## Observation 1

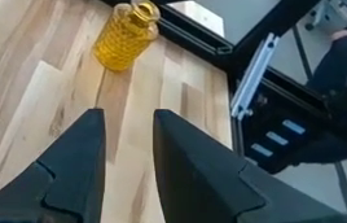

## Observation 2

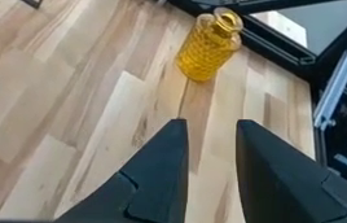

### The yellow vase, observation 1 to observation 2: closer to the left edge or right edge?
right edge

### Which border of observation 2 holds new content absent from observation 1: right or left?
left

